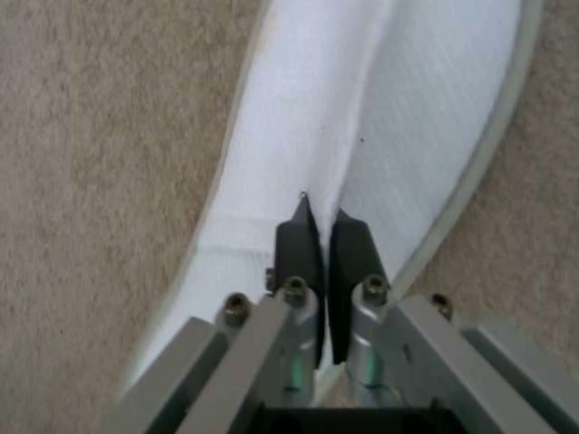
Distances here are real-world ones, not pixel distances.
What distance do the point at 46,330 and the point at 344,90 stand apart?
21.7 cm

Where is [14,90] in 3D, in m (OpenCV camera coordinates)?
(-0.192, -0.065, 0.199)

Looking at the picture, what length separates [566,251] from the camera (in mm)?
98

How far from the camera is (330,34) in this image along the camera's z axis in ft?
0.457

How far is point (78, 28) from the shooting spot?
17.9 centimetres

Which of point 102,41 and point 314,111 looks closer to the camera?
point 314,111

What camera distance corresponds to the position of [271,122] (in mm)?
151

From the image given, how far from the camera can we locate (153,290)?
15.8 cm

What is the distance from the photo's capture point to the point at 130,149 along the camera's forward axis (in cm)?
16.3

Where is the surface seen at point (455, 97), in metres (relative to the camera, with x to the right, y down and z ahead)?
(0.072, -0.039, 0.126)

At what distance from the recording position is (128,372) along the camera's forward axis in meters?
0.168

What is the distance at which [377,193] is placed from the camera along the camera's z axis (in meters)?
0.138

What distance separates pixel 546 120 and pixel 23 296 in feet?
0.966

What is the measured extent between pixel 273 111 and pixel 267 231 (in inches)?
1.85

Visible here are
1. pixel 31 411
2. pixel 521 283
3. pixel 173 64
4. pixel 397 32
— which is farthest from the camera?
pixel 31 411

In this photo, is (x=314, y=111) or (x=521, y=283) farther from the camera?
(x=314, y=111)

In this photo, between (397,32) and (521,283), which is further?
(397,32)

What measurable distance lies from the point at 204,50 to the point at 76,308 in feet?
0.466

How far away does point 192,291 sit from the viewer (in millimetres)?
165

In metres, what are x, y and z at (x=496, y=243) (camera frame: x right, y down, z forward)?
(0.077, 0.008, 0.107)

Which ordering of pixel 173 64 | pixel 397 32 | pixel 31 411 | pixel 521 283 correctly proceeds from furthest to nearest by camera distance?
1. pixel 31 411
2. pixel 173 64
3. pixel 397 32
4. pixel 521 283

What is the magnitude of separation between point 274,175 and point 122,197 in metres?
0.089

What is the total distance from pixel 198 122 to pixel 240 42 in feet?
0.126
